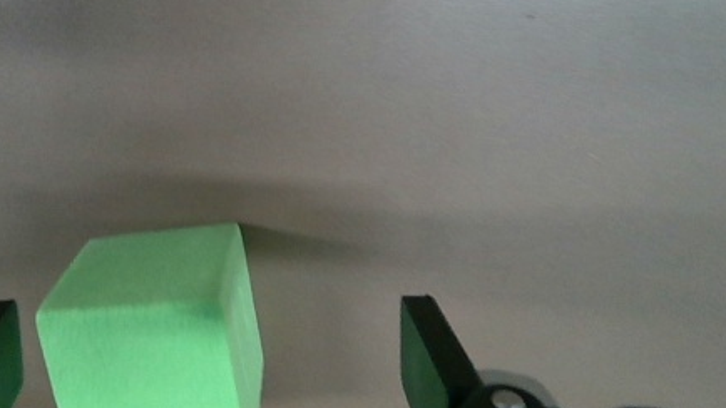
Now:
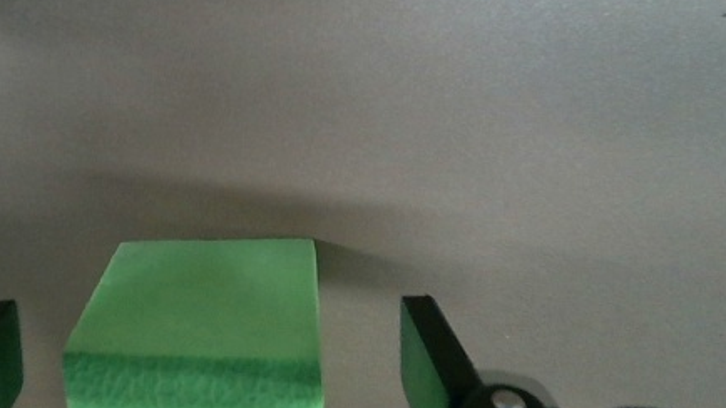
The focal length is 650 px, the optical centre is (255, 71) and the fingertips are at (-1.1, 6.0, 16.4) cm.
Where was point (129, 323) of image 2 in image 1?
[86, 294]
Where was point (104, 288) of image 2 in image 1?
[71, 272]
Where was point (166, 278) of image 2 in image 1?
[120, 260]
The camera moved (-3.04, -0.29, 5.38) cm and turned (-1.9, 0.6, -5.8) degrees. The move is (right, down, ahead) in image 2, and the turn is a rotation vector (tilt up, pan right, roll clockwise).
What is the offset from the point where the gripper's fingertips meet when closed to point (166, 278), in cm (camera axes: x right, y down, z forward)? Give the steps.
Match in image 1: (120, 260)
Lens distortion: small
With the camera's turn undone = (120, 260) rotated by (1.9, -0.6, 5.8) degrees = (97, 222)
Disparity in x = 97 - 166 = -69 px
Pixels from centre = 97 - 255 = -158 px
Depth = (focal length × move right - pixels from centre × move ahead) / disparity = (650 × (-3.04) - (-158) × 5.38) / (-69) = (-1976 - (-850.04)) / (-69) = -1125.96 / (-69) = 16.3 cm
Right of the camera = (x - centre x) × depth / focal length = (166 - 255) × 16.3 / 650 = -2.2 cm
Down from the camera = (y - centre y) × depth / focal length = (278 - 71) × 16.3 / 650 = 5.2 cm
Offset = (right, down, depth) - fingertips = (-2.2, 5.2, 16.3) - (-1.1, 6.0, 16.4) = (-1.1, -0.8, -0.1) cm
Would closing now pinch that exact spot? yes
